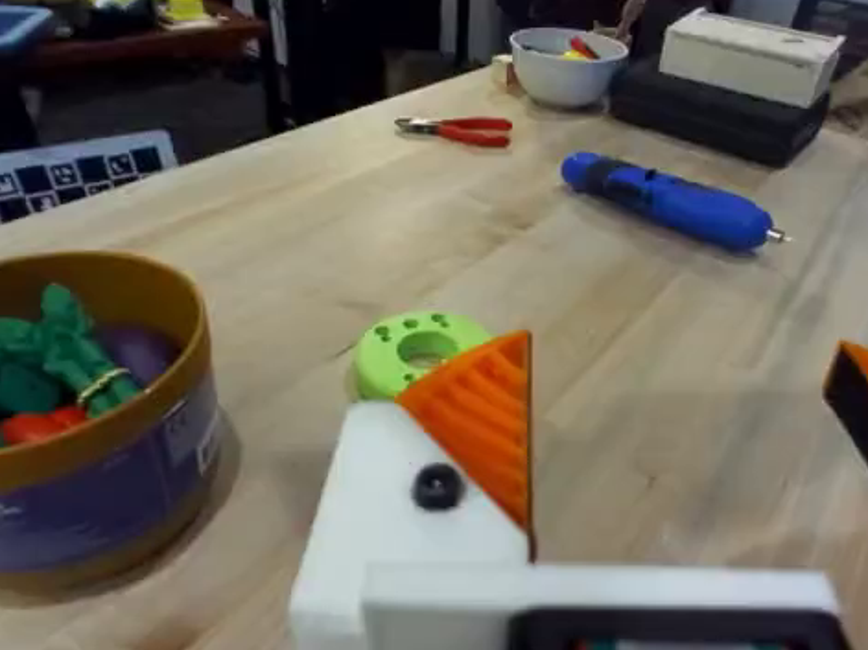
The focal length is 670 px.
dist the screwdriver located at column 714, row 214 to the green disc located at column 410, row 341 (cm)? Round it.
about 30 centimeters
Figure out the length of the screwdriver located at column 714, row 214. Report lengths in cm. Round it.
about 21 centimeters
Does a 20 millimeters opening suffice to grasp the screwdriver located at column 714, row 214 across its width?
no
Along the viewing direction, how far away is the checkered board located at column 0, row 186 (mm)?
about 1289 millimeters
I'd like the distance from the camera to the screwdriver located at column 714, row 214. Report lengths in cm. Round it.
about 58 centimeters
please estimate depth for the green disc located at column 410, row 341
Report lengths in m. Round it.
about 0.43 meters
